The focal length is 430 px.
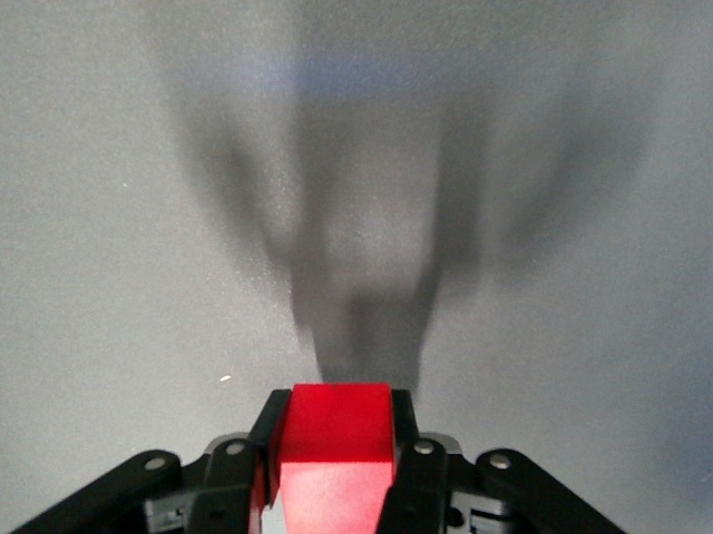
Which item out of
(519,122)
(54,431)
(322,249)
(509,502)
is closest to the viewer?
(509,502)

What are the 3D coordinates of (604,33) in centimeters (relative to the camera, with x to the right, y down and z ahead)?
(6.5, -6.3, 11.4)

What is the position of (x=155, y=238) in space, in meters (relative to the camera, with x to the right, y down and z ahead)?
(-0.070, -0.010, 0.148)

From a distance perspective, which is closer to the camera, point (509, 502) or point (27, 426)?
point (509, 502)

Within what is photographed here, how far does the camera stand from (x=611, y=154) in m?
0.13

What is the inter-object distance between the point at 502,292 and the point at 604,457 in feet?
0.42

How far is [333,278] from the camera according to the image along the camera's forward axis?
15.7 cm

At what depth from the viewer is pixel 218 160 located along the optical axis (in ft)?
0.44

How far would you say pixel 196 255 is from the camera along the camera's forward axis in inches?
5.96

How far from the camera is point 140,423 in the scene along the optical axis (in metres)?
0.20

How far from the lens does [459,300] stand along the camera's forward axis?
0.16m

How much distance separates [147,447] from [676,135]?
0.25m

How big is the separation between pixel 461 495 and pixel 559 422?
122 millimetres

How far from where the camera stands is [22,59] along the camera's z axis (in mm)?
116

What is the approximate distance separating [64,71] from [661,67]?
0.17 m

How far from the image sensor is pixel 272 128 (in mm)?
128

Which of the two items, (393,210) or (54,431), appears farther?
(54,431)

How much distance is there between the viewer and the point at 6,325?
0.17m

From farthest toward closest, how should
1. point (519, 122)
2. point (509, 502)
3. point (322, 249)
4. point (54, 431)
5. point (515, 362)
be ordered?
point (54, 431)
point (515, 362)
point (322, 249)
point (519, 122)
point (509, 502)

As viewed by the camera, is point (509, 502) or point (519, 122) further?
point (519, 122)

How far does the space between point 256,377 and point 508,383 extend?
0.358 feet

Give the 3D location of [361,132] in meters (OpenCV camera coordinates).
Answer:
(0.001, -0.041, 0.129)

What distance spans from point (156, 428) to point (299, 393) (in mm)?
102
